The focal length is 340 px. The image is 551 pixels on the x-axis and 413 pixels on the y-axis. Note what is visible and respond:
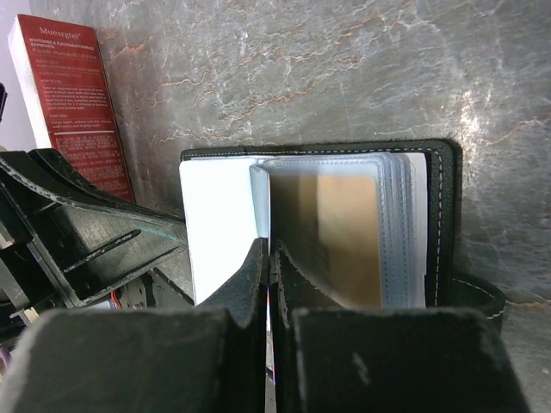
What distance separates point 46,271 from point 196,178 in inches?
4.17

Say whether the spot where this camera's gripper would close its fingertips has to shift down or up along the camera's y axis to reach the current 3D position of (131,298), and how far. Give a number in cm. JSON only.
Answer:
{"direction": "down", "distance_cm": 7.5}

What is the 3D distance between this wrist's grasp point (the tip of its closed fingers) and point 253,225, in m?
0.023

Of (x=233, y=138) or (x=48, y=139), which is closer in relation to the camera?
(x=233, y=138)

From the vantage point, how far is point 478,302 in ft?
0.340

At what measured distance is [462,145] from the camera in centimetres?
9.9

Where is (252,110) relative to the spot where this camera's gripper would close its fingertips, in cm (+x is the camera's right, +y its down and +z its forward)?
(-0.8, -6.5, 1.5)

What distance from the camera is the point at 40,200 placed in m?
0.200

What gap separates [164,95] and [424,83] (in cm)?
17.6

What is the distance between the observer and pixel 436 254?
108mm

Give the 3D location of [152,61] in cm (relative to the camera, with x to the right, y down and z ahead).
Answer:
(-8.3, -10.0, 22.8)

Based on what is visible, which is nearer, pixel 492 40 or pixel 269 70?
pixel 492 40

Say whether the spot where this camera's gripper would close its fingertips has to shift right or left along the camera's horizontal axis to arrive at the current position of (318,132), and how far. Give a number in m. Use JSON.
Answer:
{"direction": "right", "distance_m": 0.020}

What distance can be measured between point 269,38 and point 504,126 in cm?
10.0

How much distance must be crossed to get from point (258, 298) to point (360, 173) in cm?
5.6

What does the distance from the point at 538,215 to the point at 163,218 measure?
0.606 feet

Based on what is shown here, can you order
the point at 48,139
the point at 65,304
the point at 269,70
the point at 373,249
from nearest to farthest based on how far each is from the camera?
the point at 373,249
the point at 269,70
the point at 65,304
the point at 48,139

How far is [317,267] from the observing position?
0.140 m

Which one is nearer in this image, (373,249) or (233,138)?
(373,249)

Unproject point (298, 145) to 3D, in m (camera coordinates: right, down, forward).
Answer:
(0.011, -0.027, 0.147)

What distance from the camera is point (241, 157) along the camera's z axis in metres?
0.164

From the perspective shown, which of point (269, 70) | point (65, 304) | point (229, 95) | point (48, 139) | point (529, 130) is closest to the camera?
point (529, 130)

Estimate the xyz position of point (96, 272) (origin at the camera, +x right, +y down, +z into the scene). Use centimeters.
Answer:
(-11.3, 4.1, 21.3)

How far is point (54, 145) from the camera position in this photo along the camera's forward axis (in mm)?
262

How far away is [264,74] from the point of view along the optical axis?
6.03 inches

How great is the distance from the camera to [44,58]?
0.262m
